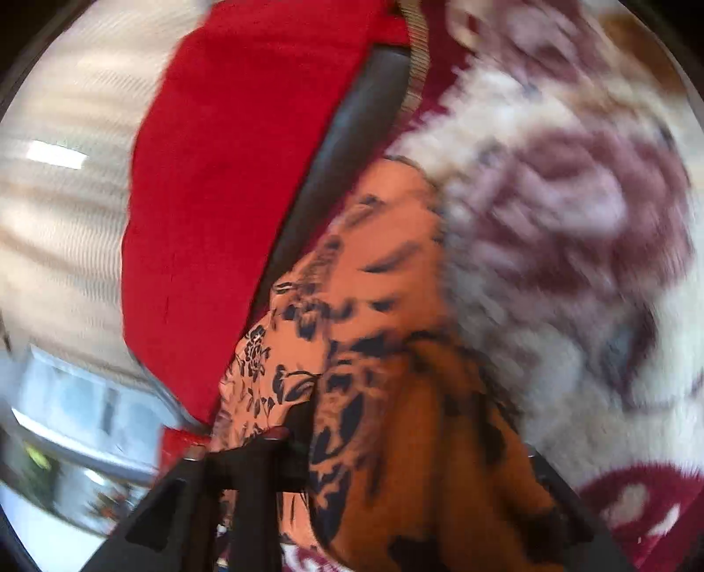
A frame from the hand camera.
How far into the scene is pixel (183, 261), counting from the camera? (Unit: mm) No need to be exact. Answer: 545 mm
How far into the scene is pixel (303, 116), counting from the camera? (Unit: mm) No need to be exact. Answer: 348 mm
is pixel (361, 105) closer than 600 mm to the camera Answer: yes
Please compare pixel (165, 457) and pixel (286, 238) and say which is nearer to the camera. Answer: pixel (286, 238)
What distance separates pixel (244, 91) from the camera? (Unit: mm) No need to be exact. Answer: 339 mm
i need the depth for pixel (526, 118)
(Unit: mm) No need to be exact. Answer: 139 mm
